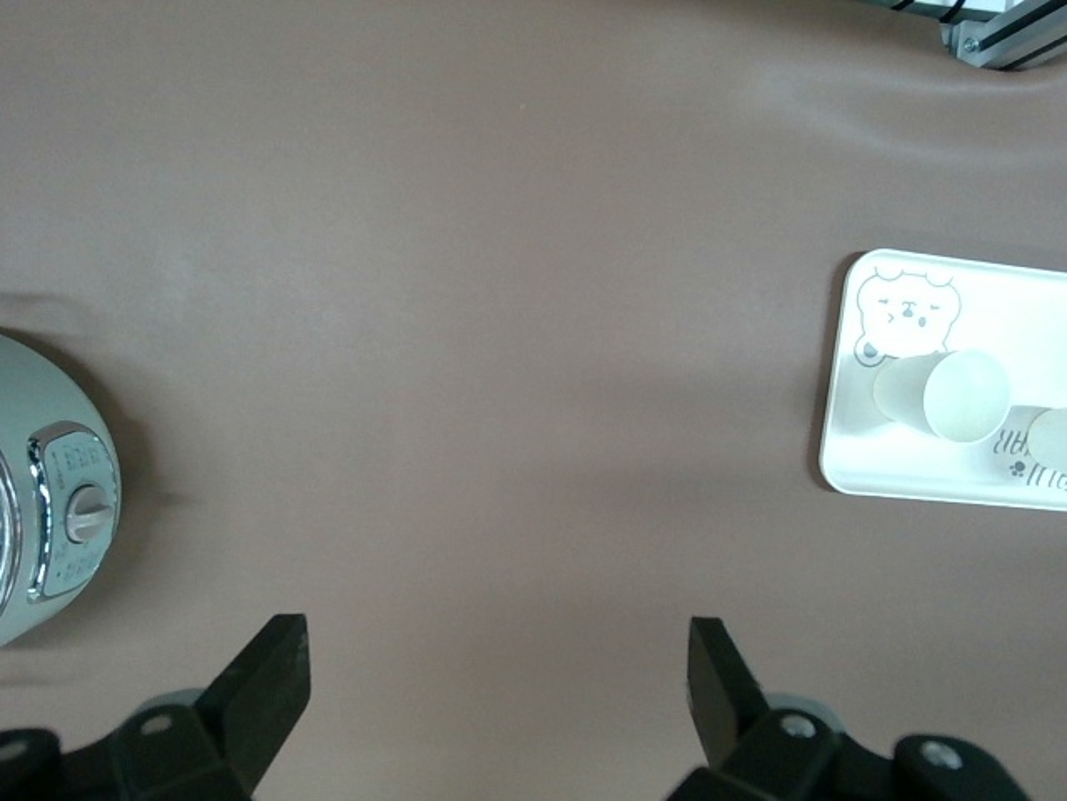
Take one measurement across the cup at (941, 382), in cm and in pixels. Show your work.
Actual span ≈ 6.7 cm
Edges: (941, 352), (941, 438)
Span in the image = 438 − 352 = 86 px
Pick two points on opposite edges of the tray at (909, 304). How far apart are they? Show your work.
Actual span ≈ 22.3 cm
Edges: (941, 501), (961, 261)
Span in the image = √((961 − 941)² + (501 − 261)²) = 241 px
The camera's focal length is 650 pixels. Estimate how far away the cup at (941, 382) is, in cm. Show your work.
Distance = focal length × actual span ÷ span in the image = 650 × 6.7 ÷ 86 = 50.6 cm
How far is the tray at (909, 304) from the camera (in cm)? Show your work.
Distance = focal length × actual span ÷ span in the image = 650 × 22.3 ÷ 241 = 60.1 cm
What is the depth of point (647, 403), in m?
0.570
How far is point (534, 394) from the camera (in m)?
0.558
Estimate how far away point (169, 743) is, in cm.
10.0
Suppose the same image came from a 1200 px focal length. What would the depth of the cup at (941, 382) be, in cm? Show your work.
Distance = focal length × actual span ÷ span in the image = 1200 × 6.7 ÷ 86 = 93.5 cm
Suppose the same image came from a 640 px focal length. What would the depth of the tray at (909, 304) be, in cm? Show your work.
Distance = focal length × actual span ÷ span in the image = 640 × 22.3 ÷ 241 = 59.2 cm
